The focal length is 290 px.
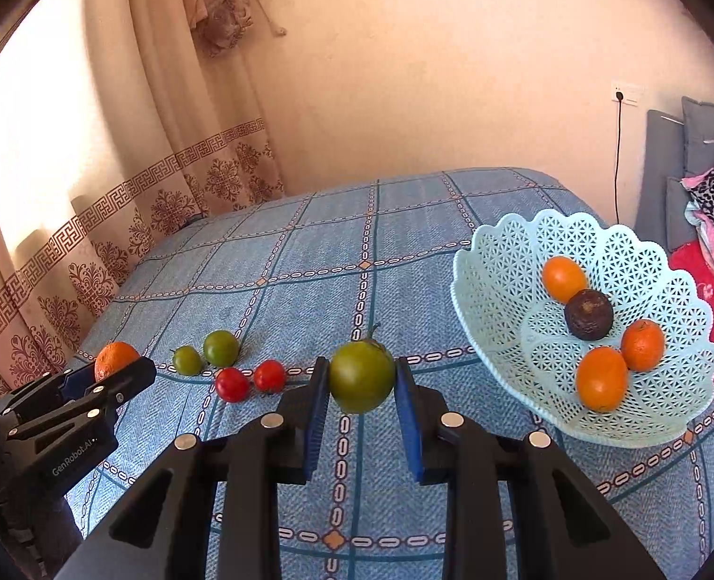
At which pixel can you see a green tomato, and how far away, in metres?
(361,382), 0.107 metres

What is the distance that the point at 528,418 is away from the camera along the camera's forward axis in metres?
0.145

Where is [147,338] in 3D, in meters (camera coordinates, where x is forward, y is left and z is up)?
(0.299, 0.272, -0.062)

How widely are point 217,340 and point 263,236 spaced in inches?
9.02

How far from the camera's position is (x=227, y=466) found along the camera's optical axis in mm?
63

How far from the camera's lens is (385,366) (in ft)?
0.358

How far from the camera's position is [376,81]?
0.851m

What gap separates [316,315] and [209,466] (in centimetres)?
21.2

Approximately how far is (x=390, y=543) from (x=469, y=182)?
461mm

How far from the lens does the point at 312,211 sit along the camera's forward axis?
0.467 metres

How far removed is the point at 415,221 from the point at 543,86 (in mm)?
991

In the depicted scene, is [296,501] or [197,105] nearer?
[296,501]

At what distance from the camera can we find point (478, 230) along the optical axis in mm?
205

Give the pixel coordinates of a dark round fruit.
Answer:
(588, 314)

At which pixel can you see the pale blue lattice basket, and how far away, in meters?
[598, 249], 0.194 meters

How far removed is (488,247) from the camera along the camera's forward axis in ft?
0.689

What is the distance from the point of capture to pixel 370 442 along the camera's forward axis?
0.545 feet

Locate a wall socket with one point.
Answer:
(619,96)

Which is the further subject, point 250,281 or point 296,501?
point 250,281

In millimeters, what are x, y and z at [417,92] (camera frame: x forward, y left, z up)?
(856, -215, 716)

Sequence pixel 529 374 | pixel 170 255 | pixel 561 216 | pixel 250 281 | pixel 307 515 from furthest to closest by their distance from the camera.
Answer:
1. pixel 170 255
2. pixel 250 281
3. pixel 561 216
4. pixel 529 374
5. pixel 307 515
